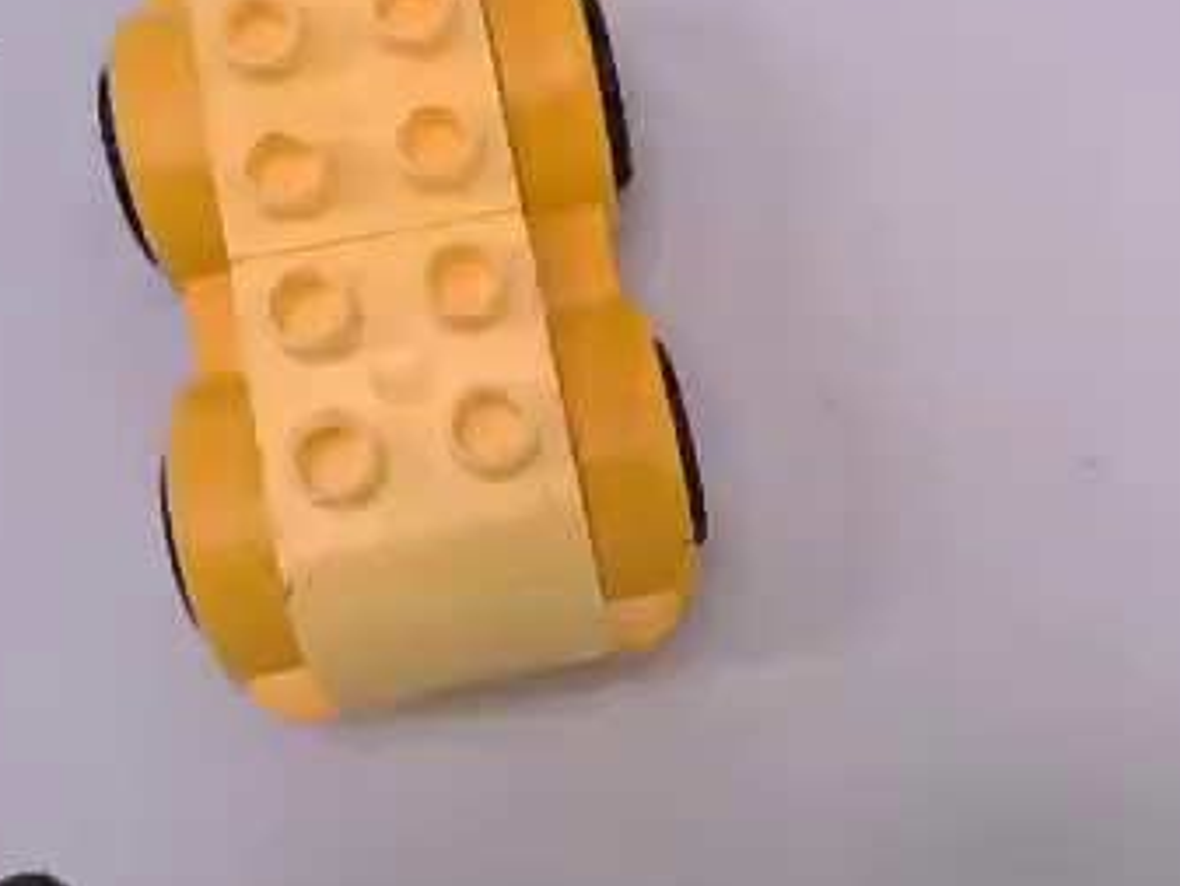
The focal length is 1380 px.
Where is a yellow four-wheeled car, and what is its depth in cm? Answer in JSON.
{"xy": [407, 288], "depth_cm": 14.6}
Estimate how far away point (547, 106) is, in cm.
16.1
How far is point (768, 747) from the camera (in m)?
0.18
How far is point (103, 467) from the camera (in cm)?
17.7
